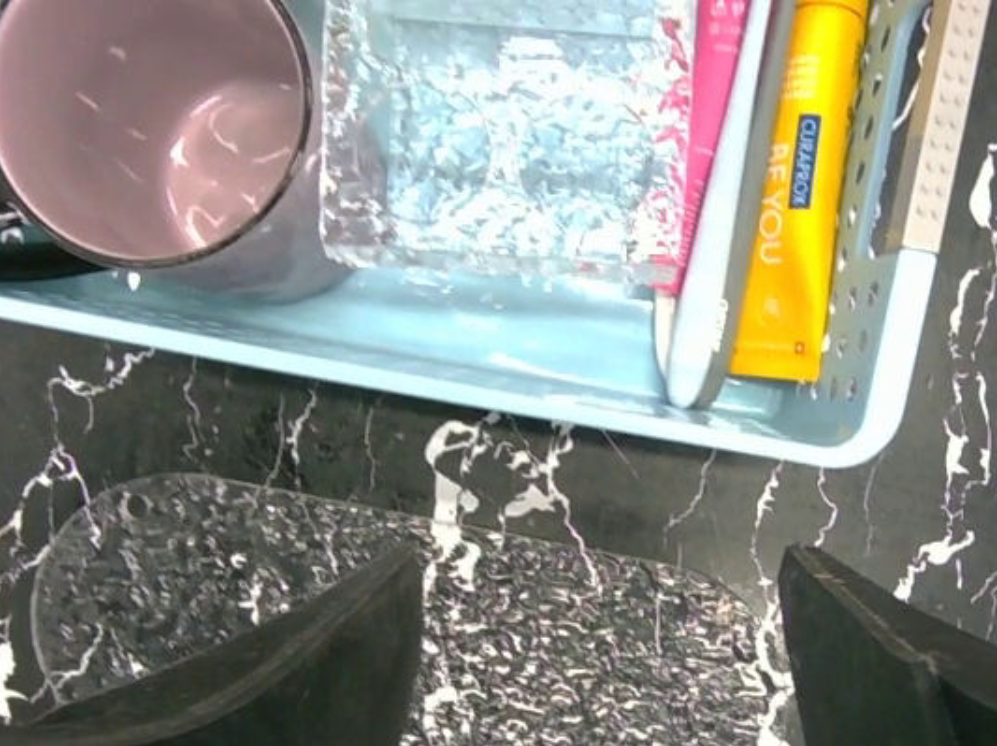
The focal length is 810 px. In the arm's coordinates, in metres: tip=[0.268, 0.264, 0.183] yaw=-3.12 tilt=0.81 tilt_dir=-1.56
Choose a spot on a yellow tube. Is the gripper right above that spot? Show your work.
Yellow tube: at (773, 350)
Going straight down, the gripper lands at: (585, 475)
Offset right in the picture ≈ 0.068 m
Offset up in the picture ≈ 0.047 m
Picture right, in the arm's axes = (cos(yaw), sin(yaw)) = (cos(-3.12), sin(-3.12)) = (-1.000, -0.022)
Picture up, in the arm's axes = (-sin(yaw), cos(yaw)) = (0.022, -1.000)
Move = offset right · picture right + offset up · picture up = 0.068 · (-1.000, -0.022) + 0.047 · (0.022, -1.000) = (-0.067, -0.048) m
Target = tip + move = (0.268, 0.264) + (-0.067, -0.048) = (0.201, 0.216) m
Length of the move = √((-0.067)² + (-0.048)²) = 0.082 m
Lined up (within 0.02 m)? 0.082 ≥ 0.02, so no
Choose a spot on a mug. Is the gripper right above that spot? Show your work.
Mug: at (146, 94)
Going straight down, the gripper lands at: (585, 475)
Offset right in the picture ≈ -0.142 m
Offset up in the picture ≈ 0.131 m
Picture right, in the arm's axes = (cos(yaw), sin(yaw)) = (cos(-3.12), sin(-3.12)) = (-1.000, -0.022)
Picture up, in the arm's axes = (-sin(yaw), cos(yaw)) = (0.022, -1.000)
Move = offset right · picture right + offset up · picture up = -0.142 · (-1.000, -0.022) + 0.131 · (0.022, -1.000) = (0.145, -0.128) m
Target = tip + move = (0.268, 0.264) + (0.145, -0.128) = (0.413, 0.136) m
Length of the move = √(0.145² + (-0.128)²) = 0.193 m
Lined up (within 0.02 m)? 0.193 ≥ 0.02, so no
